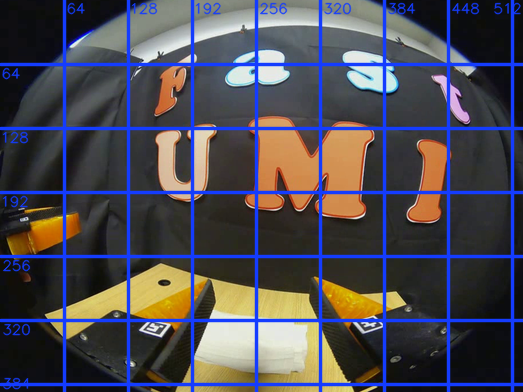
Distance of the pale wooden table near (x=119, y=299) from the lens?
about 41.3 centimetres

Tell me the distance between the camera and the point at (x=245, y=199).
about 54.0 centimetres

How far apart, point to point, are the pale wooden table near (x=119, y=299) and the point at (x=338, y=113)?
about 103.5 centimetres

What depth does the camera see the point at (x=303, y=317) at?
about 47.3 centimetres

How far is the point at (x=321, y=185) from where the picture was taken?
about 48.8 centimetres

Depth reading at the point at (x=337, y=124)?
about 45.4 centimetres

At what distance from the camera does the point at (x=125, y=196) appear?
about 64.2 centimetres

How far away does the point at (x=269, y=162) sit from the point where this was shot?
about 50.9 centimetres

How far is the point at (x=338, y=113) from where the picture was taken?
about 45.3 centimetres

